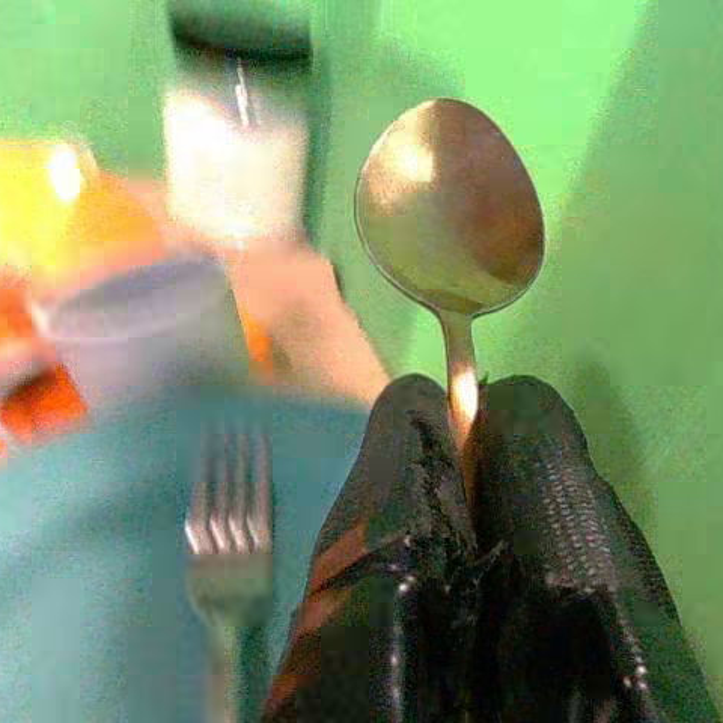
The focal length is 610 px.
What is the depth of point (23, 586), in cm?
16.6
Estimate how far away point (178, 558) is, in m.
0.182
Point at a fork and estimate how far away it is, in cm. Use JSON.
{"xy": [228, 526], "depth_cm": 18.6}
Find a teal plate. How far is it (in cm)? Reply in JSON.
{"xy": [67, 624], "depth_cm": 16.7}
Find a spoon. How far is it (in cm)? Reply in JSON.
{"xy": [445, 204], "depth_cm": 11.7}
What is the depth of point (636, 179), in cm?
15.7
